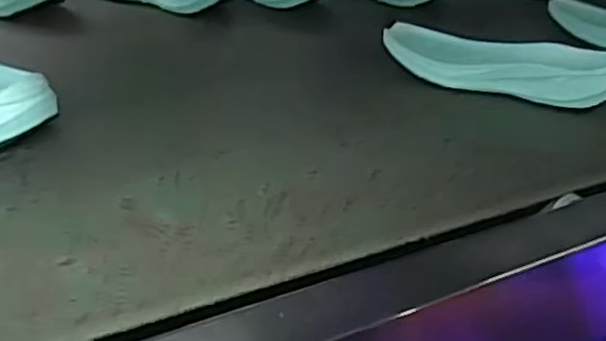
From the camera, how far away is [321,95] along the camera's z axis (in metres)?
0.60

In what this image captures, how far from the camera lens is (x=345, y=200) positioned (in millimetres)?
441

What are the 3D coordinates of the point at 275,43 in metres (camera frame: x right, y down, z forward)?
(-0.025, -0.125, 0.713)

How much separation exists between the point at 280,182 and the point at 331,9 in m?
0.43

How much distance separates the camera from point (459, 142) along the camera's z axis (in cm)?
53.4

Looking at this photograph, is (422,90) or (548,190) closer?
(548,190)

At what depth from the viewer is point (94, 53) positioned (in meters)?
0.66

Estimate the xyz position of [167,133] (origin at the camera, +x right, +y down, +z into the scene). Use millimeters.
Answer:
(-99, -26, 526)

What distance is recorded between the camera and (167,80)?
611 millimetres

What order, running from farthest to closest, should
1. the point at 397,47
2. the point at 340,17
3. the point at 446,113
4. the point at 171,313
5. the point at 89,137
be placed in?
the point at 340,17, the point at 397,47, the point at 446,113, the point at 89,137, the point at 171,313

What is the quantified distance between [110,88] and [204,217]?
0.21 meters

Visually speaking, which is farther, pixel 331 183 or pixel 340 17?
pixel 340 17

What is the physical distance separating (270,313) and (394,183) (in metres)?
0.17

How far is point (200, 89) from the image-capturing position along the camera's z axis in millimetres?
598

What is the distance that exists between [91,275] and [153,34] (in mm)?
393

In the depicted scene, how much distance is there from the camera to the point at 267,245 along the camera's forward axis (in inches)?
15.56

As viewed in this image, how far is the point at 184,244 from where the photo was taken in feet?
1.30

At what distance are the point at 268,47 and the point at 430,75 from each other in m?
0.17

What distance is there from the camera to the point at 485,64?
62.7cm

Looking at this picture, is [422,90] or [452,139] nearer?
[452,139]

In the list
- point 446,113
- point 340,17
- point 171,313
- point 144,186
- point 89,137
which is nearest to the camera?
point 171,313

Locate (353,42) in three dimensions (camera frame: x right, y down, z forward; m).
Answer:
(0.053, -0.130, 0.725)

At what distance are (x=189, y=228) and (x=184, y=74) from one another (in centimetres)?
24.6
